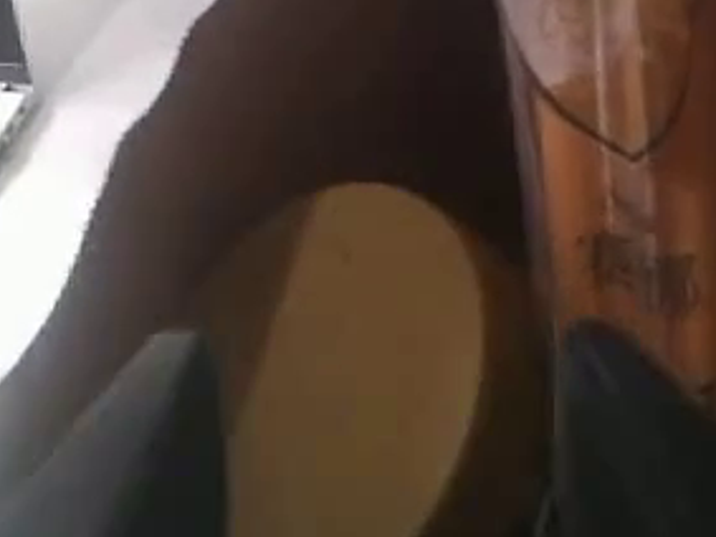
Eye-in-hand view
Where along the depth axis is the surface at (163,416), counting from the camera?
Roughly 9.9 cm.
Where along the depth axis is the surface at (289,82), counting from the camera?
Roughly 27.9 cm.
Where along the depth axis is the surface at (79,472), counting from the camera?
Roughly 9.1 cm.
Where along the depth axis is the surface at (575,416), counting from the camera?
Roughly 10.2 cm.
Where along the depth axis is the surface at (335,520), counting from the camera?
Roughly 23.5 cm.
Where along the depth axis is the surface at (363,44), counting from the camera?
Roughly 28.4 cm.
